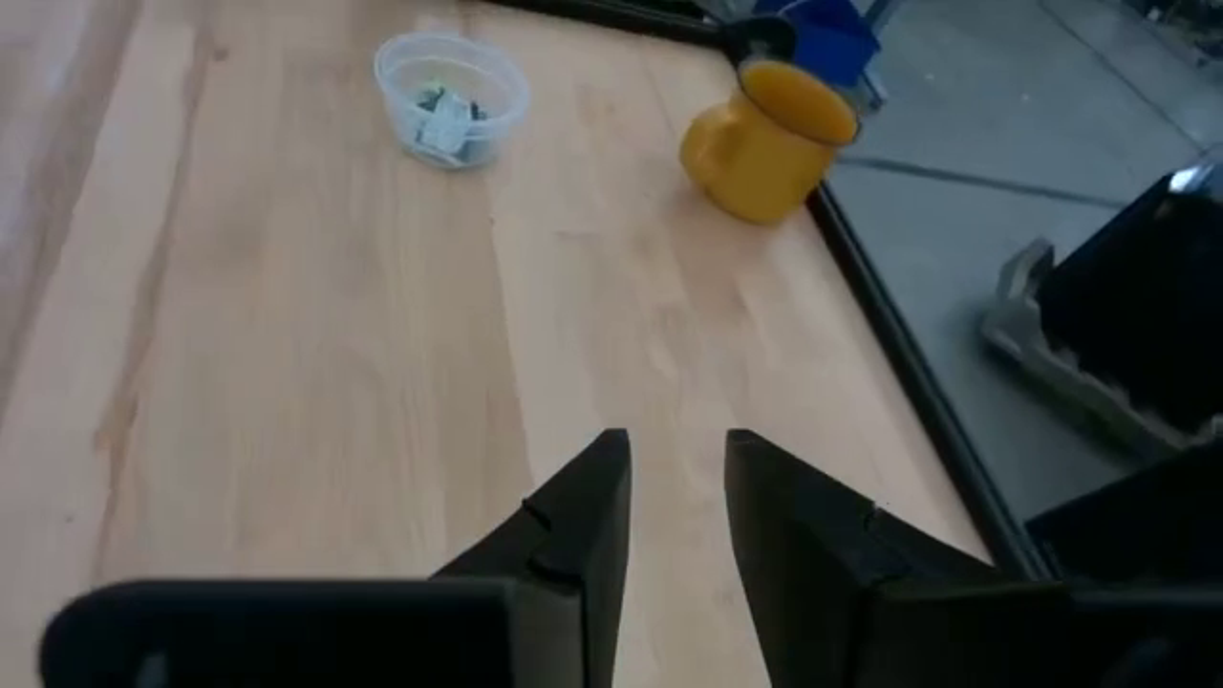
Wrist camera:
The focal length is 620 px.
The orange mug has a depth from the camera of 471 mm.
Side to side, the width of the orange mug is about 135 mm.
